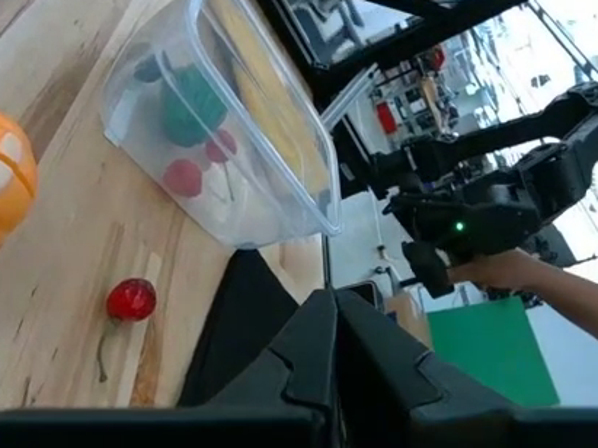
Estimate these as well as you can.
Let me know whether point (281,229) is farther from the camera than 620 mm. True or false?
=> False
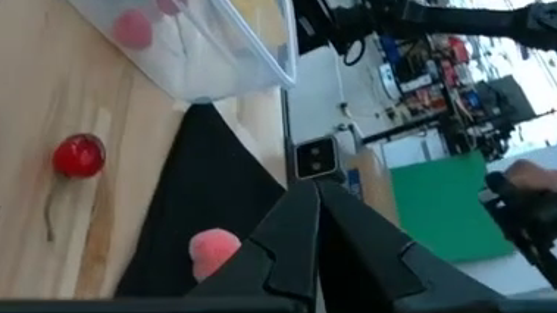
Let me know whether point (271,118) is farther from the camera than 300 mm. True or false?
=> True
